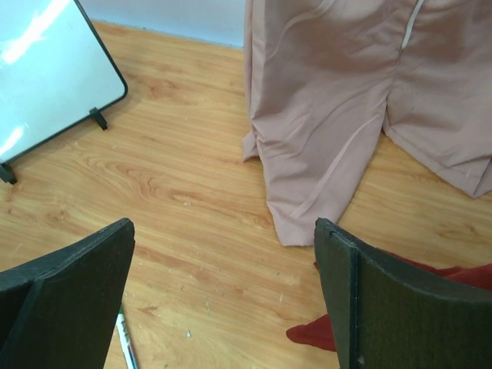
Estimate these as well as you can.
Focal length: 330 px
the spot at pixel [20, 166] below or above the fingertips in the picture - Above.
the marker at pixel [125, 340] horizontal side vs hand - Left.
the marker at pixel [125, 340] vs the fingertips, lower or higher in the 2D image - Lower.
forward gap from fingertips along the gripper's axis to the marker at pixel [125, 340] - 22 mm.
